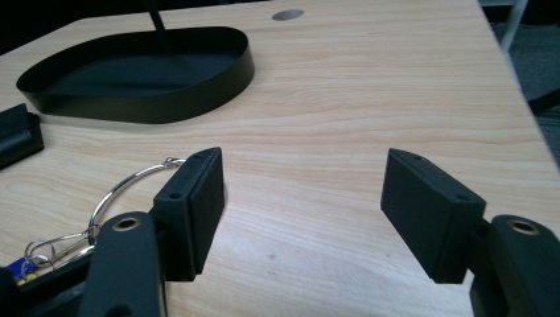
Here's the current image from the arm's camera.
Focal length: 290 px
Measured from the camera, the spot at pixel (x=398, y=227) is 9.2 cm away.
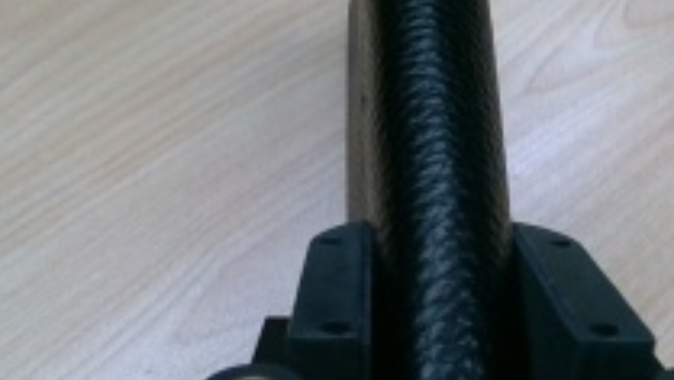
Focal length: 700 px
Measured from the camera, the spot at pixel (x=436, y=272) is 9.0 cm away.
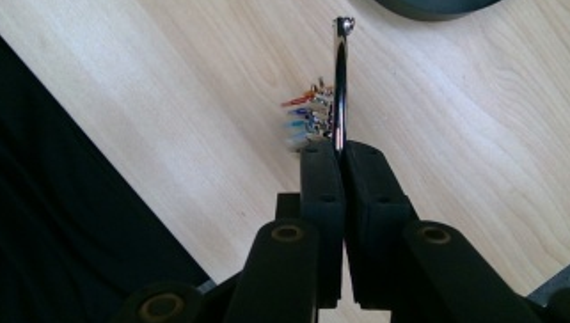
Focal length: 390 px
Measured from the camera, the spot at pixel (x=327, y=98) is 29.7 cm away.
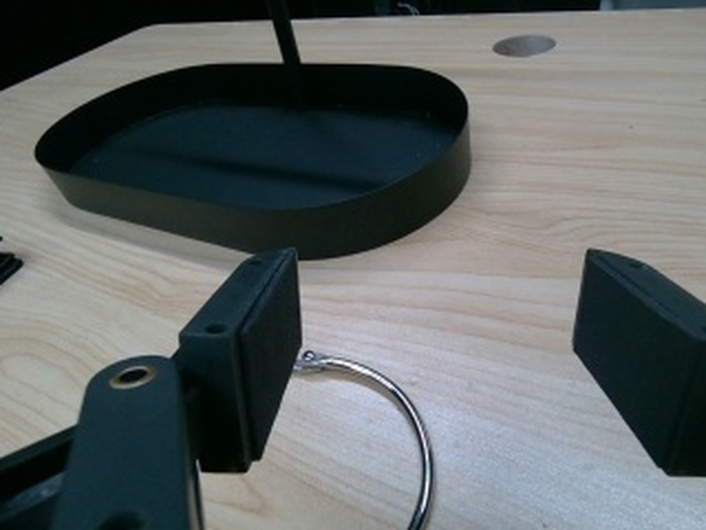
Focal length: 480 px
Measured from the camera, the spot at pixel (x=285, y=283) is 9.3 cm away.
